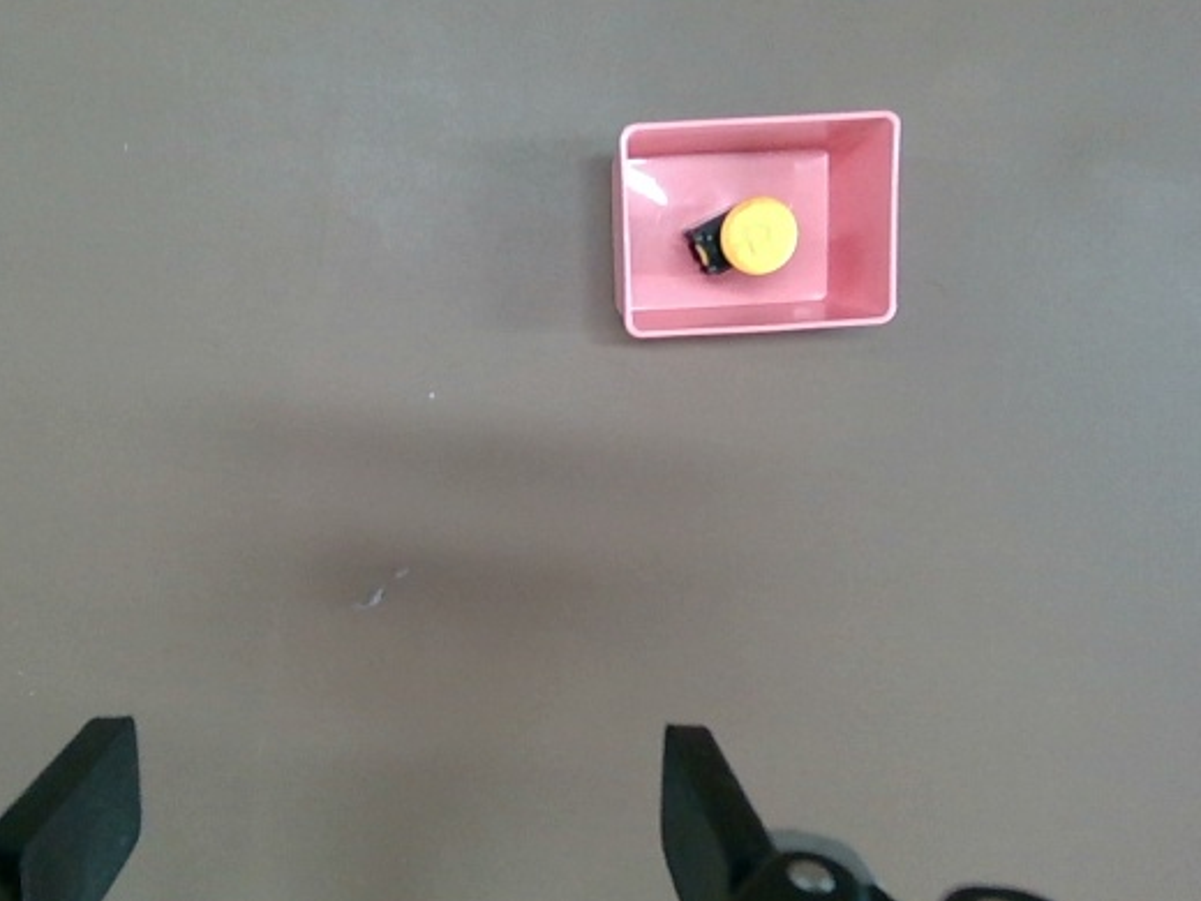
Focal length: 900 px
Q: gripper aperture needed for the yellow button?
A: 39 mm
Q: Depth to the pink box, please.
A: 524 mm
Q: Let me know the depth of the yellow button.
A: 448 mm
